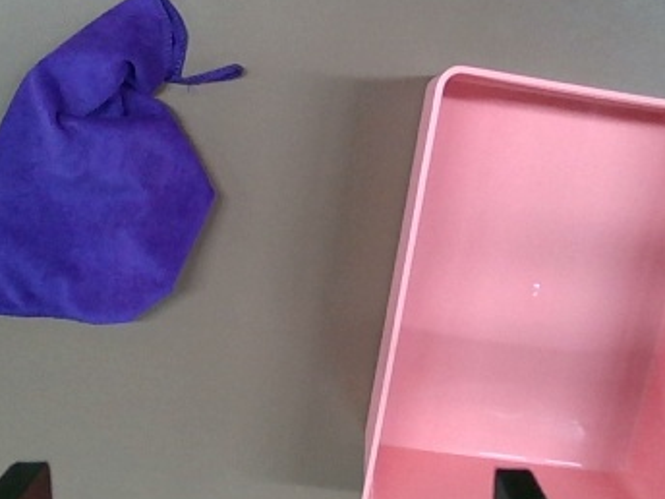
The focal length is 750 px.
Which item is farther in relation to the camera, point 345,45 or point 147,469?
point 147,469

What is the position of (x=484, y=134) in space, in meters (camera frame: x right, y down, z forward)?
(0.113, -0.086, 0.556)

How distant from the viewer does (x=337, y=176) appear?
1.857 ft

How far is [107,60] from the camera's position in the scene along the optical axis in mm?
508

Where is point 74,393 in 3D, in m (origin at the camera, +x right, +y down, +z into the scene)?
(-0.209, 0.116, 0.611)

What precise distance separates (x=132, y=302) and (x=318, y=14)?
0.26m

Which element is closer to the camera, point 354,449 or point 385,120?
point 385,120

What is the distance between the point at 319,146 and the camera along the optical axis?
22.03 inches

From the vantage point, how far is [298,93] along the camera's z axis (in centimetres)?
54.9

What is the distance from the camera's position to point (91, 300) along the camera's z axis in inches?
22.85

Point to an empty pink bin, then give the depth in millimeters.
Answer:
(399, 304), 493 millimeters

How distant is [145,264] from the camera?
0.56 metres

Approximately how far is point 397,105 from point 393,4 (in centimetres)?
7.2

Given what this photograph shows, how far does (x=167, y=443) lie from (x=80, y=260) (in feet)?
0.56

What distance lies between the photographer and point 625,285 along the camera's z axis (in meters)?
0.59

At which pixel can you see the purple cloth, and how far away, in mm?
(89, 198), 550 mm

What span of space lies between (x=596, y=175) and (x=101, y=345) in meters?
0.41

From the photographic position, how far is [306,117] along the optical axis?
55.3 cm

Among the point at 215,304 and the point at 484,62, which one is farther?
the point at 215,304
